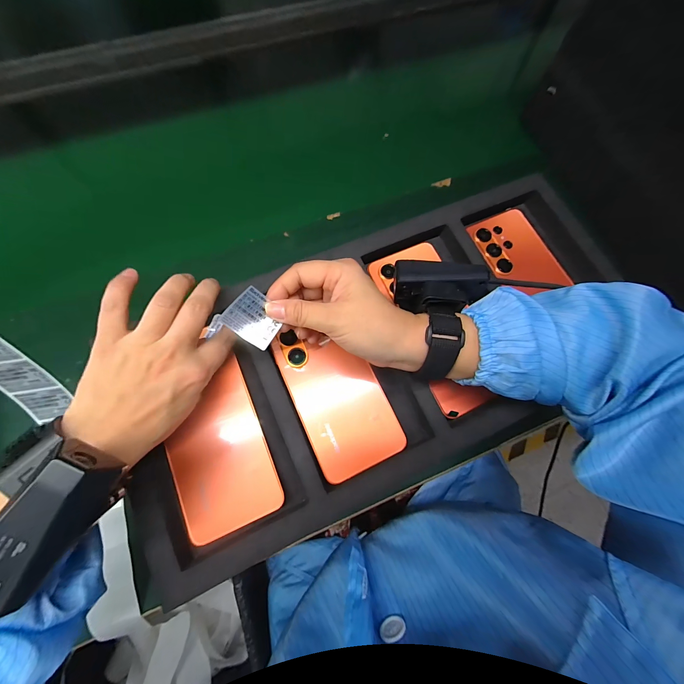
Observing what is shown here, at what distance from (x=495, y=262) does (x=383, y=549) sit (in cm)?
30.6

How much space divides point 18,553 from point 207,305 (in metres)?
0.155

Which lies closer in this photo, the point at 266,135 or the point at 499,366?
the point at 499,366

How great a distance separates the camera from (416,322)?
0.708 feet

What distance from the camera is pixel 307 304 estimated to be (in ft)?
0.689

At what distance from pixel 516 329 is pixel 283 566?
499 millimetres

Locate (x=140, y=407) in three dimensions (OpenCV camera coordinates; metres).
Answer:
(-0.135, 0.044, 0.194)

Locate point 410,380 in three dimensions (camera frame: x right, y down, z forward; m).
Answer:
(0.060, 0.035, 0.258)

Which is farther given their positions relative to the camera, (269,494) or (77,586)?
(269,494)

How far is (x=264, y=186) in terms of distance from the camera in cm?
48.6

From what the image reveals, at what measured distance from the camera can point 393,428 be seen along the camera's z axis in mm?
257

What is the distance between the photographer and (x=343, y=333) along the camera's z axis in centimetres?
20.4

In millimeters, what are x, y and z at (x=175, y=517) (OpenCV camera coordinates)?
(-129, 136, 224)

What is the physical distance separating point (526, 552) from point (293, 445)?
18.0 cm

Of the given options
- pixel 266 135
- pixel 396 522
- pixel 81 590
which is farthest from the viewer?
pixel 266 135

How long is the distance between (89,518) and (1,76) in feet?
2.620

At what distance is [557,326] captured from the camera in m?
0.207

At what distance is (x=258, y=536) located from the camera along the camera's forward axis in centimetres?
22.0

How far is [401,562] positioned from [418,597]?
30mm

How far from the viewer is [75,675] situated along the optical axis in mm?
439

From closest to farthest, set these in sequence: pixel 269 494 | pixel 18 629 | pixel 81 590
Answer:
pixel 18 629, pixel 81 590, pixel 269 494

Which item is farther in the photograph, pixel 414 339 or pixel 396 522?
pixel 396 522

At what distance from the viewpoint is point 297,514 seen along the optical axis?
0.744ft
